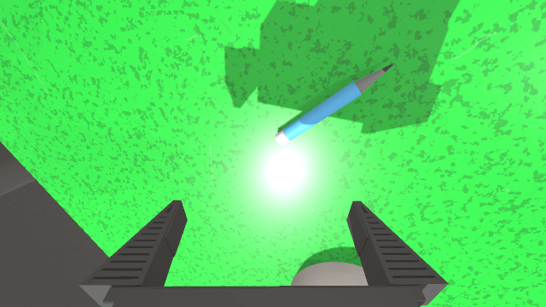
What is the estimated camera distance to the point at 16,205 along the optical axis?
1.538m

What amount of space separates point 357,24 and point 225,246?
248mm

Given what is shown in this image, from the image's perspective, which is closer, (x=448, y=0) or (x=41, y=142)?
(x=448, y=0)

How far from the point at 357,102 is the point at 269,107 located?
68mm

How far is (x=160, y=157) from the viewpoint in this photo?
22.8 centimetres

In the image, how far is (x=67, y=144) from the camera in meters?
0.246

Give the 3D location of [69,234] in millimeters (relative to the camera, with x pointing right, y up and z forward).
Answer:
(-1385, -555, 1557)

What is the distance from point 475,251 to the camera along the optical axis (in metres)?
0.202

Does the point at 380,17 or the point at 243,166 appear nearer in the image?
the point at 380,17

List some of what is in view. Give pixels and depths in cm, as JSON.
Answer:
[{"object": "marker", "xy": [328, 107], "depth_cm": 16.4}]

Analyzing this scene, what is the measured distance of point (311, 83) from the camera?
0.170 metres

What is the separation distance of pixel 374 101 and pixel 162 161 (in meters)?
0.201

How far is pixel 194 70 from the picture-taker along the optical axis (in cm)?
18.4

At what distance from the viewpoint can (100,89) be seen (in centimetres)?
20.9

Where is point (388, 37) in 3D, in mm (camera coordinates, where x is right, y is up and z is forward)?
(75, 76, 149)

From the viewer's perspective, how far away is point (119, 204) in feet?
0.883

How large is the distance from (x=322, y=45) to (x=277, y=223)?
0.167m
